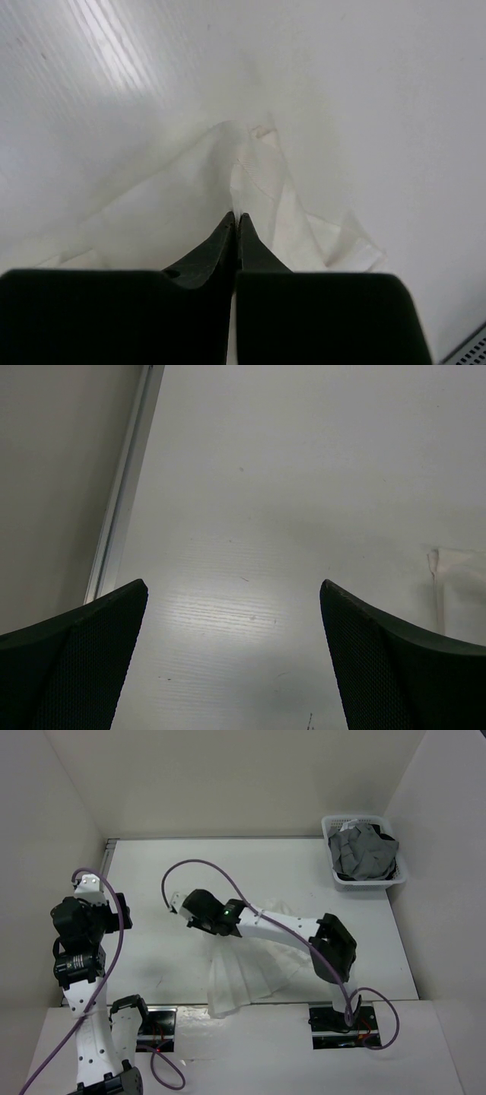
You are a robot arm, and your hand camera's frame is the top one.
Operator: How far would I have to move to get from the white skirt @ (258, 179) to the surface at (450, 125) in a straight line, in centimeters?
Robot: 26
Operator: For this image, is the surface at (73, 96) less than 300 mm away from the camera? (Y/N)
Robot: Y
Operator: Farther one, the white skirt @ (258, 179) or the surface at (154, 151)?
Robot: white skirt @ (258, 179)
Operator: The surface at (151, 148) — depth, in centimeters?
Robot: 23
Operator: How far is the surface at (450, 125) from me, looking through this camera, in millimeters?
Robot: 359
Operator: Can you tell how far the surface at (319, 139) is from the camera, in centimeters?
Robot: 29
